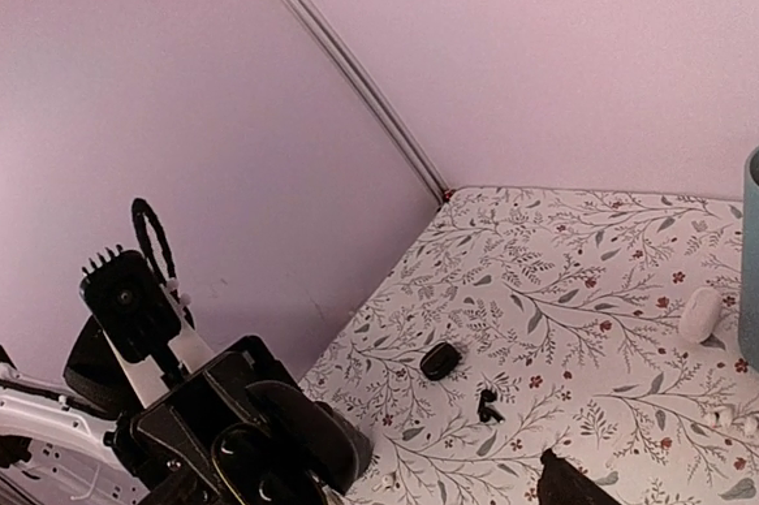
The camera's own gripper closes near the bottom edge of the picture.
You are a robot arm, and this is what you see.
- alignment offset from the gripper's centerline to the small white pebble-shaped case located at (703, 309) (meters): right by 0.348 and down by 0.110
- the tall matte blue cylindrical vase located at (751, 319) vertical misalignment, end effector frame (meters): down by 0.071
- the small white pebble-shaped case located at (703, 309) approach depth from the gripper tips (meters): 0.246
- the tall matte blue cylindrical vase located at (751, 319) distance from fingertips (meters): 0.370
